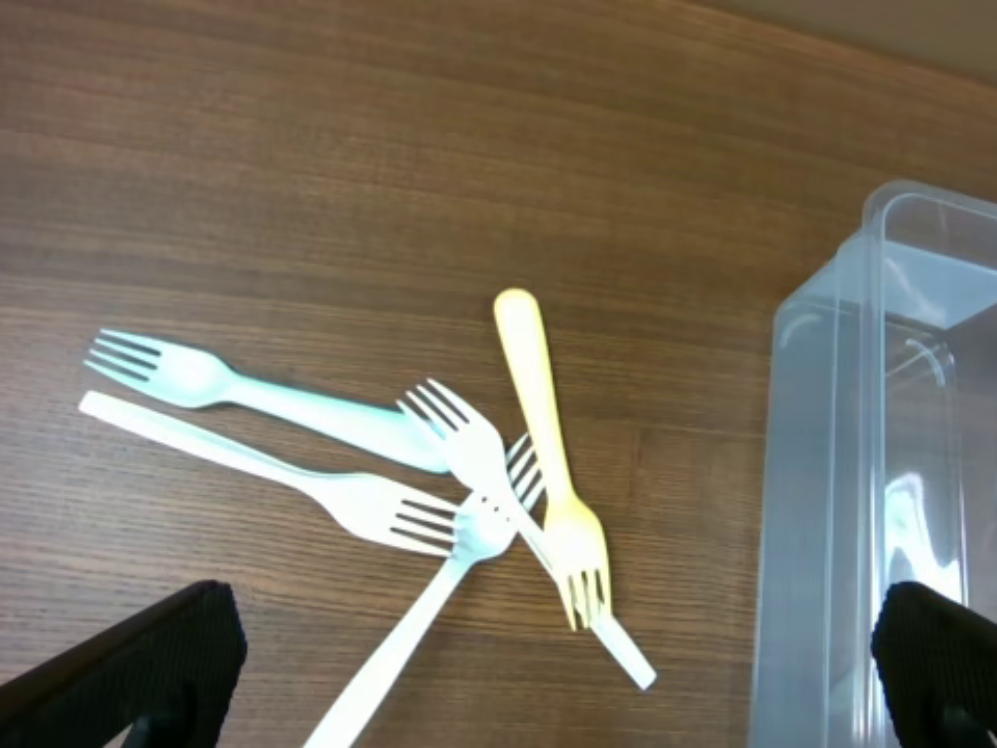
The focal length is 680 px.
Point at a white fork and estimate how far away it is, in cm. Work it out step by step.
Pixel: (376, 505)
Edge pixels: (82, 410), (452, 534)
Size in the image = √((452 - 82)² + (534 - 410)²) = 390 px
Physical size ≈ 16.3 cm
Distance from the camera = focal length · physical size / size in the image = 680 · 16.3 / 390 = 28.4 cm
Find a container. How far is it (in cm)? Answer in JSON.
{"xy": [948, 395], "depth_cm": 37.3}
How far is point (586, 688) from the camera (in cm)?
28.8
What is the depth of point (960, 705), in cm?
7.7
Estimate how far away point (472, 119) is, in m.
0.365
